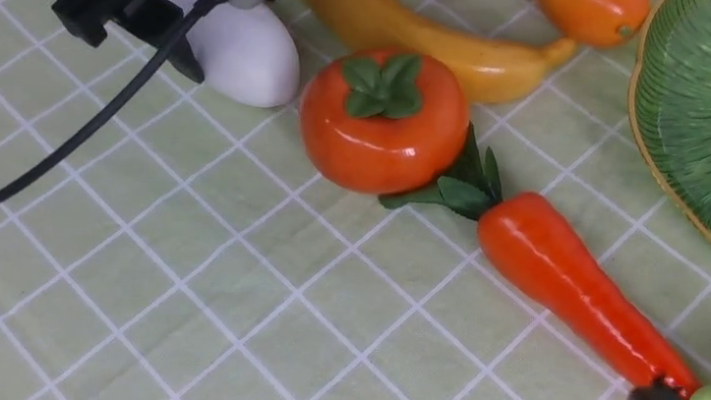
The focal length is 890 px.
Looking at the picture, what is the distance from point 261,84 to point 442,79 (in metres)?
0.107

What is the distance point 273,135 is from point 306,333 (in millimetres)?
128

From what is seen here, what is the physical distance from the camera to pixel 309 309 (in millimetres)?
455

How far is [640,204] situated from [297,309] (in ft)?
0.635

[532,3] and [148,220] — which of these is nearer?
[148,220]

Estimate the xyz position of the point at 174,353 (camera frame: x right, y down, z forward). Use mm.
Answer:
(-91, 77, 444)

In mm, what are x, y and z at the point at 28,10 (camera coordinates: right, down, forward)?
(-208, -120, 575)

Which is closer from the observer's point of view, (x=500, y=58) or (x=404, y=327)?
(x=404, y=327)

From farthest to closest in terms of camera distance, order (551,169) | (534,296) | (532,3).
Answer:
(532,3) > (551,169) > (534,296)

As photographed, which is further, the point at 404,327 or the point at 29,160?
the point at 29,160

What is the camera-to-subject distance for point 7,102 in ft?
1.752

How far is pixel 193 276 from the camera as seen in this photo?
0.467 metres

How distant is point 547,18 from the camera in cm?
53.9

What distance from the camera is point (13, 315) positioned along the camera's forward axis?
0.457 m

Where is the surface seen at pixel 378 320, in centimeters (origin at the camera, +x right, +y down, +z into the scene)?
(1.1, 6.1, 45.0)

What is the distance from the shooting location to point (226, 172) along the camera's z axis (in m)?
0.502

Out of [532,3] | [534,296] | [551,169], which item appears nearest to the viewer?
[534,296]

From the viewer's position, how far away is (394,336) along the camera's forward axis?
44.5 centimetres

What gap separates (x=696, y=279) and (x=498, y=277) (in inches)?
3.98

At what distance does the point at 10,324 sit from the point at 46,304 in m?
0.020

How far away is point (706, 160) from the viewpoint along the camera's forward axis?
19.45 inches

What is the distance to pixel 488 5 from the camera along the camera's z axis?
565 mm

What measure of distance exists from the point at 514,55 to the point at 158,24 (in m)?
0.196
